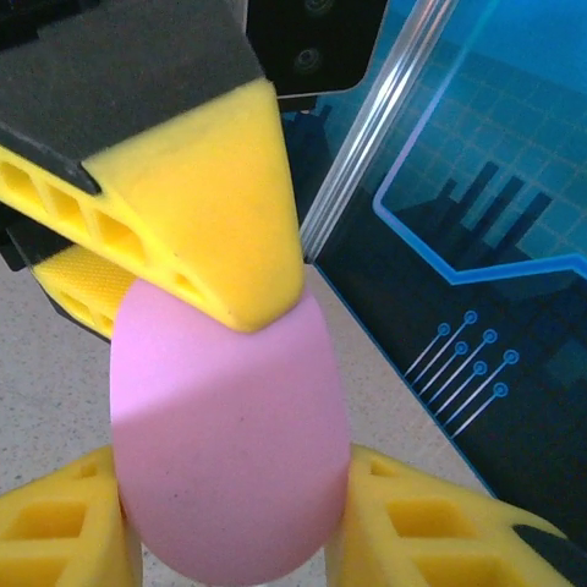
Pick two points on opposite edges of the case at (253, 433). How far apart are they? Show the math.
Physical size ≈ 4.1 cm
Opposite edges: (111, 433), (349, 433)
Apparent size = 349 - 111 = 238 px
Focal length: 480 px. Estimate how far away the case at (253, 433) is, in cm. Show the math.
Distance from the camera = focal length × physical size / apparent size = 480 × 4.1 / 238 = 8.3 cm
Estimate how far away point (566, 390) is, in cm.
52.6
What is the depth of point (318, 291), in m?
0.807
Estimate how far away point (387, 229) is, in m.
0.778
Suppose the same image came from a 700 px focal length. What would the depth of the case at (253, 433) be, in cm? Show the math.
Distance from the camera = focal length × physical size / apparent size = 700 × 4.1 / 238 = 12.1 cm
